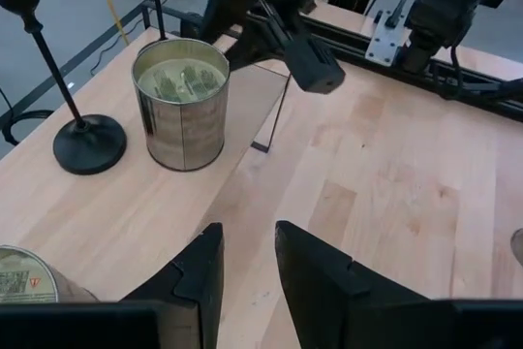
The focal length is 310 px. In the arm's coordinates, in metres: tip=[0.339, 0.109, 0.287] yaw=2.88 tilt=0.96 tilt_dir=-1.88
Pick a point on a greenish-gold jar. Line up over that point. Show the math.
Greenish-gold jar: pixel (181, 102)
Going straight down, the gripper lands at: (210, 344)
Gap right in the picture: about -0.033 m
Gap up in the picture: about 0.128 m
Picture right, in the arm's axes = (cos(yaw), sin(yaw)) = (cos(2.88), sin(2.88)) = (-0.966, 0.259)
Picture up, in the arm's axes = (-sin(yaw), cos(yaw)) = (-0.259, -0.966)
Move = gap right * picture right + gap up * picture up = -0.033 * (-0.966, 0.259) + 0.128 * (-0.259, -0.966) = (-0.001, -0.132) m
Target = tip + move = (0.339, 0.109) + (-0.001, -0.132) = (0.338, -0.023) m
Distance to move = sqrt((-0.001)^2 + (-0.132)^2) = 0.132 m
Lined up to begin with (within 0.02 m)? 0.132 >= 0.02, so no
